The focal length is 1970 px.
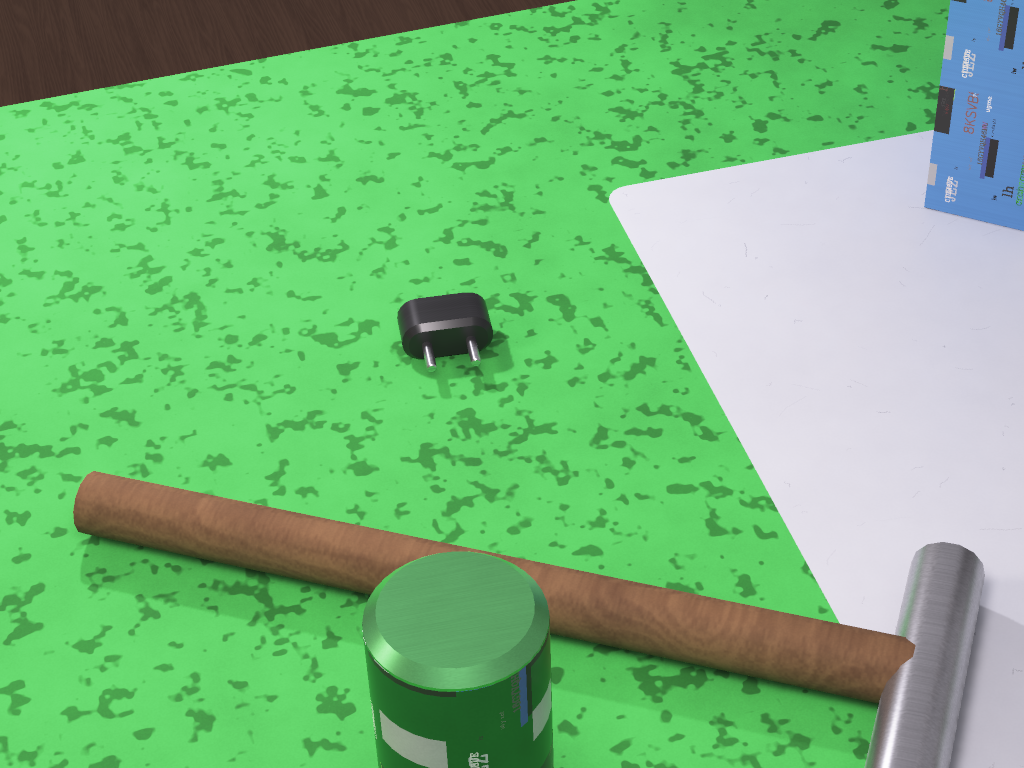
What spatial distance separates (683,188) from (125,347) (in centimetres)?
27.5

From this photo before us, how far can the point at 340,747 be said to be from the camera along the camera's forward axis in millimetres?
688

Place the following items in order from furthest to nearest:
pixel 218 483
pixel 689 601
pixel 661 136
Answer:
pixel 661 136 → pixel 218 483 → pixel 689 601

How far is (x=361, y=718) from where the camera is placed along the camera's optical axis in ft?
2.288

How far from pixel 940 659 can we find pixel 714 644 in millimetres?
78

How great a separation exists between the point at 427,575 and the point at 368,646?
0.029m

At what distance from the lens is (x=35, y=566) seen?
2.496 feet

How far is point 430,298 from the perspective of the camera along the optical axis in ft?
2.790

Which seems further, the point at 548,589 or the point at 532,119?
the point at 532,119

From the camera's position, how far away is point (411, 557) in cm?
72.3

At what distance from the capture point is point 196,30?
251.3 centimetres

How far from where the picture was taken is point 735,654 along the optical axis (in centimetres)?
69.1

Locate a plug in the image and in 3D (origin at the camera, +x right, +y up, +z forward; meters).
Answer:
(445, 327), at (-0.028, 0.024, 0.838)

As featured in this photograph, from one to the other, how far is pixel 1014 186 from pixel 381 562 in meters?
0.360

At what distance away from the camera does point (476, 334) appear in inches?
33.18

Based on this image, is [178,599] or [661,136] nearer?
[178,599]

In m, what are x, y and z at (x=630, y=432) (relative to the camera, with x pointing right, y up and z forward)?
(0.049, -0.020, 0.810)

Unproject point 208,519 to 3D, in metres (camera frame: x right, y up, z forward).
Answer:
(-0.115, -0.051, 0.742)
